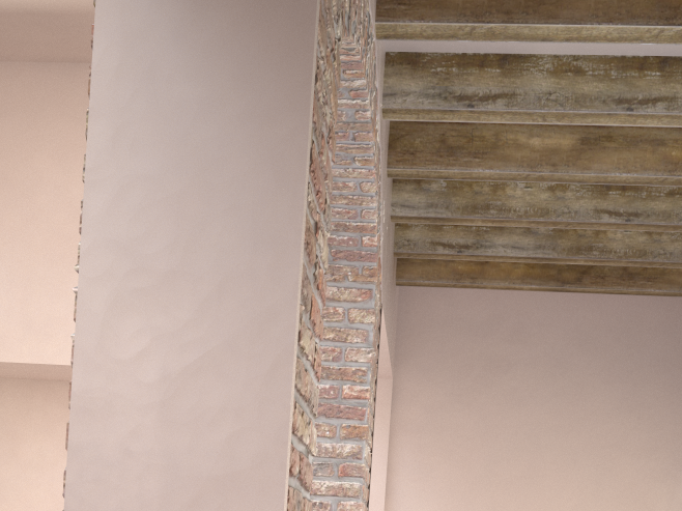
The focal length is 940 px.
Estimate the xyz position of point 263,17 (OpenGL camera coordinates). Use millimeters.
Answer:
(-132, 384, -1798)

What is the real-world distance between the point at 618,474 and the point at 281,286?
479 centimetres

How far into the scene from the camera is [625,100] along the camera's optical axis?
11.8ft

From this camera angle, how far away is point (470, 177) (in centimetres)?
420

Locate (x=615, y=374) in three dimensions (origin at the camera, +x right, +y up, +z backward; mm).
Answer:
(1744, -731, -6067)

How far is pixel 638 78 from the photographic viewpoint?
361cm

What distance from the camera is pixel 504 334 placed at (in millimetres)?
6205

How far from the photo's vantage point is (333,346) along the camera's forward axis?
389cm

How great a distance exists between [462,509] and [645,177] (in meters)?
2.63

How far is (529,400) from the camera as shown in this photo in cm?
606

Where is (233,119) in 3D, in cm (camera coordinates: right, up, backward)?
(-18, 22, -175)

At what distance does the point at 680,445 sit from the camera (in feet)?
19.4

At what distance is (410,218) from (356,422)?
1.24 metres

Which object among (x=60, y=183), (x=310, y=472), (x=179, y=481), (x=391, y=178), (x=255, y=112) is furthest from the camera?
(x=60, y=183)

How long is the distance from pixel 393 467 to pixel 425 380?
23.6 inches

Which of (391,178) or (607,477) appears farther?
(607,477)

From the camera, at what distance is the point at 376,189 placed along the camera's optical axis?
3.68 metres

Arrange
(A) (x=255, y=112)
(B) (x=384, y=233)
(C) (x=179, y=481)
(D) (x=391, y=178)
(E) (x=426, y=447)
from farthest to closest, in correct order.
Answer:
(E) (x=426, y=447), (D) (x=391, y=178), (B) (x=384, y=233), (A) (x=255, y=112), (C) (x=179, y=481)

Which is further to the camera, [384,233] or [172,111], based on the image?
[384,233]

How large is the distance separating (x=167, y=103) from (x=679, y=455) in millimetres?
5003

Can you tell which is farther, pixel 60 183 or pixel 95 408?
pixel 60 183

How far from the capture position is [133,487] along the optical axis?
1575mm

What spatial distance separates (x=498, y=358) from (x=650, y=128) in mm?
2334
